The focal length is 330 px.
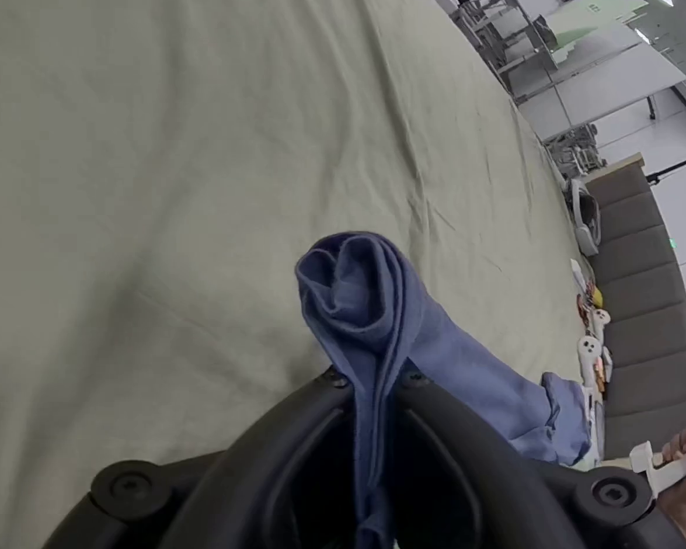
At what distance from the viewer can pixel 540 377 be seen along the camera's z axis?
18.21 inches

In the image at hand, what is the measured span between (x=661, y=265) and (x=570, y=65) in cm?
319.6

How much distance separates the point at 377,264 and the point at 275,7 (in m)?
0.287

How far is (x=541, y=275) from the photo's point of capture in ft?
1.875

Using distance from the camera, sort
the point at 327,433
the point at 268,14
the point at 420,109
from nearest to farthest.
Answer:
the point at 327,433
the point at 268,14
the point at 420,109

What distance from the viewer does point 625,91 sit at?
183.8cm

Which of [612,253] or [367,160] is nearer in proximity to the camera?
[367,160]

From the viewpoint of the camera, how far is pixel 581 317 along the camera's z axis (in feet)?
2.534

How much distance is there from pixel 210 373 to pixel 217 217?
3.36 inches

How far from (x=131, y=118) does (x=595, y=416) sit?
1.101 metres

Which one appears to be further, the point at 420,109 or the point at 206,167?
the point at 420,109

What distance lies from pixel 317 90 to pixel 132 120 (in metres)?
0.161

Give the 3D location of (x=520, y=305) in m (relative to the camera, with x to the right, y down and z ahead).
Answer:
(0.267, 0.055, 0.458)

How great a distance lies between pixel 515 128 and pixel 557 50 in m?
3.299

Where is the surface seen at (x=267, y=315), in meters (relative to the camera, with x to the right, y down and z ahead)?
(-0.044, 0.024, 0.190)

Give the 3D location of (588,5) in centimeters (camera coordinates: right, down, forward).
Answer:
(297.4, -315.8, 229.6)

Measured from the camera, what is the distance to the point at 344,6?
1.062 ft

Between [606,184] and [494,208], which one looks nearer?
[494,208]

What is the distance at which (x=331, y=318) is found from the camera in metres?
0.103

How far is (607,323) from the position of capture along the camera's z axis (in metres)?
0.905

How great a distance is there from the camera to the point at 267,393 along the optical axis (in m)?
0.180

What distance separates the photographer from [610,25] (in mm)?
2213

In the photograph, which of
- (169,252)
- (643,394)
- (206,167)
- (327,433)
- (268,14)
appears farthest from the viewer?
(643,394)
